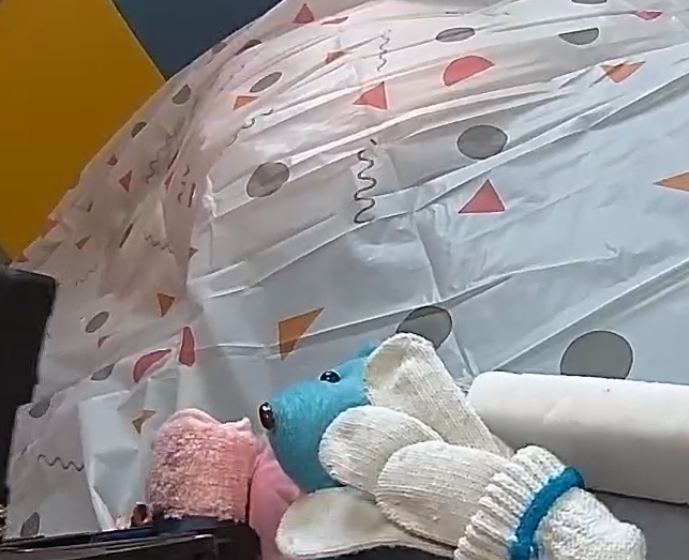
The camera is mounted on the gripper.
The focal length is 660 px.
**How much deeper does the blue teddy at (308, 414) sit in the image than pixel (404, 483)? Use a full sentence.**
Seen from the camera, the blue teddy at (308, 414) lies further off than pixel (404, 483) by about 4.7 cm.

**Who's farther from the camera here, pixel (524, 516) or pixel (72, 56)? Use a full sentence.**
Given pixel (524, 516) and pixel (72, 56), the farther one from the lens is pixel (72, 56).

**Tell me if pixel (42, 253) is nearer to the camera than 51 cm.**
No.

**Nearer to camera: pixel (281, 268), or pixel (335, 429)? Use a full sentence.**
Comparing how far pixel (281, 268) and pixel (335, 429) are from the camera, the nearer is pixel (335, 429).

**From the camera, how far is pixel (513, 96)? Use a full sentence.**
From the lens, pixel (513, 96) is about 41.5 cm away.

**Could you work out the distance between pixel (42, 253) and pixel (281, 268)? Use a full sentence.**
Going straight from pixel (42, 253) to pixel (281, 268) covers 67.0 cm.

**Please give distance of pixel (524, 516) from the blue teddy at (308, 414). Use a full sentence.**
The distance of pixel (524, 516) from the blue teddy at (308, 414) is about 9.2 cm.

